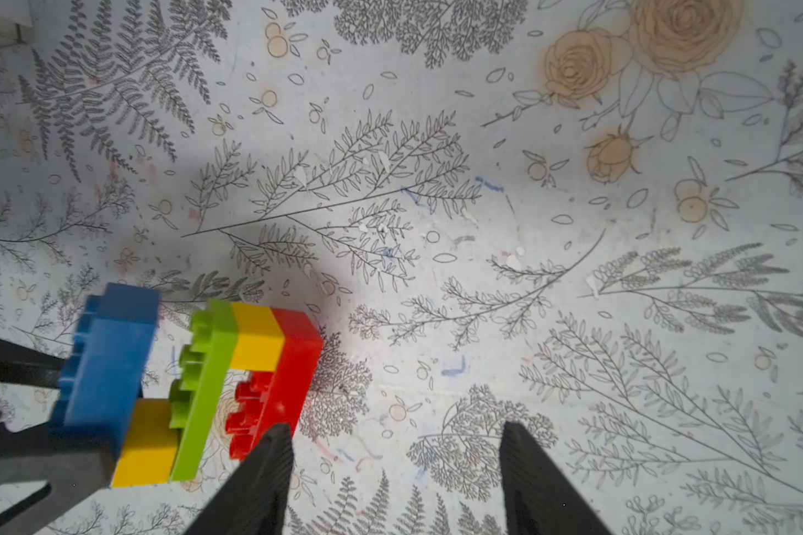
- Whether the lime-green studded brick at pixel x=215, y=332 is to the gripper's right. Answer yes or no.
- no
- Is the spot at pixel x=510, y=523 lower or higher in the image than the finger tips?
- In the image, the spot at pixel x=510, y=523 appears lower than the finger tips.
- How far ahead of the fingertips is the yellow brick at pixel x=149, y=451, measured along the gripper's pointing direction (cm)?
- The forward offset of the yellow brick at pixel x=149, y=451 from the gripper's fingertips along the gripper's pointing direction is 3.1 centimeters.
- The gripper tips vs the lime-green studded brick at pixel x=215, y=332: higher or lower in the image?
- The gripper tips are lower in the image.
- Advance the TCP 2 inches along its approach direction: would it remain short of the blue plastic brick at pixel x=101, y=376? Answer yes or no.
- no
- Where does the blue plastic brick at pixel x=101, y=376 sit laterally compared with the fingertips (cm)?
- Laterally, the blue plastic brick at pixel x=101, y=376 lies away from the gripper tips by 10.6 centimeters to the left.
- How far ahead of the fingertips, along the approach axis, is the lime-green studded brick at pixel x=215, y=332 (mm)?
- Looking down the gripper's axis, the fingertips are behind the lime-green studded brick at pixel x=215, y=332 by 50 millimeters.
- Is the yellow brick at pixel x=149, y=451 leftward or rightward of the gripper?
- With the gripper as reference, the yellow brick at pixel x=149, y=451 sits to the left.
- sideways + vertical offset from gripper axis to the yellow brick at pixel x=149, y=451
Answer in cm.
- The in-plane displacement from the gripper axis to the yellow brick at pixel x=149, y=451 amounts to 9.8 centimeters to the left and 5.0 centimeters down.
